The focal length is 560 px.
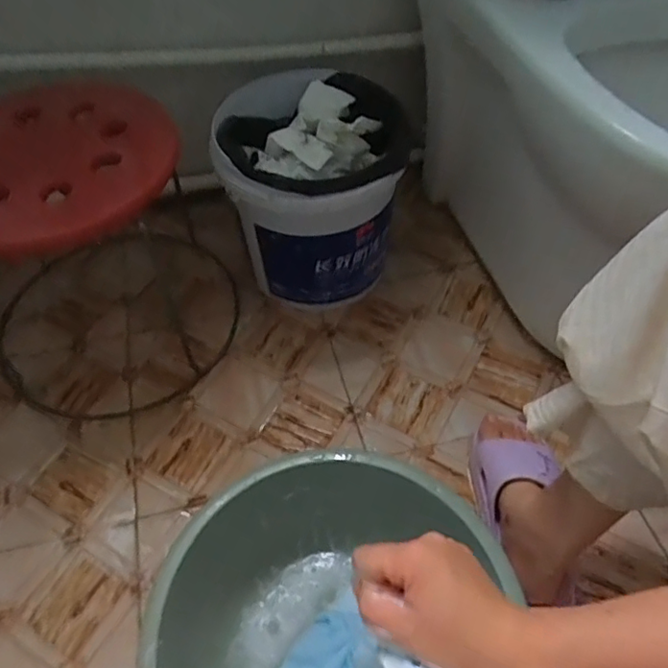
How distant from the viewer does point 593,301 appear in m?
0.45

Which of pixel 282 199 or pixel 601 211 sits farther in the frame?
pixel 282 199

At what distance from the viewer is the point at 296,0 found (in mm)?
962

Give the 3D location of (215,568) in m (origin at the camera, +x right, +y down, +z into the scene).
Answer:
(-0.133, 0.264, 0.633)

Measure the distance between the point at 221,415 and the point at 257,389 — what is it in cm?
6.5

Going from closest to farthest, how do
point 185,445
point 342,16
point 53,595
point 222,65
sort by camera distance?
point 53,595
point 185,445
point 222,65
point 342,16

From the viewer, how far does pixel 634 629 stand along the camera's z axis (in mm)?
304

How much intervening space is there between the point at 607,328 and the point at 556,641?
0.732 ft

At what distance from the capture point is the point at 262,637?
60.4 centimetres

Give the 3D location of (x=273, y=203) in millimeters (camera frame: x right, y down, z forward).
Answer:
(-76, -162, 703)

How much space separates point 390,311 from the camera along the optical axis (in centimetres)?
88.4

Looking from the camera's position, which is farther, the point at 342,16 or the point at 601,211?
the point at 342,16

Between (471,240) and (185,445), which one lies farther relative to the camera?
(471,240)

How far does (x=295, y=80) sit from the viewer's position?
0.81 m

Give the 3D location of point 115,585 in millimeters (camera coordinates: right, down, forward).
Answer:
(-249, 287, 642)

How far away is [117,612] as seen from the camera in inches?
24.64

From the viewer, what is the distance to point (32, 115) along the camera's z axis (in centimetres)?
68.1

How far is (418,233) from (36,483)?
2.245ft

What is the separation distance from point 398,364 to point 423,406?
0.08 m

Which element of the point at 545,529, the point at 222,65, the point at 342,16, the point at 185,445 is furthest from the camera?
the point at 342,16

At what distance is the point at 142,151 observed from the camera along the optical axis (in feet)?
2.14

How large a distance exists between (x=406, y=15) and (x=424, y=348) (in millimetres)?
530

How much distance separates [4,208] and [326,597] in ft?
1.79
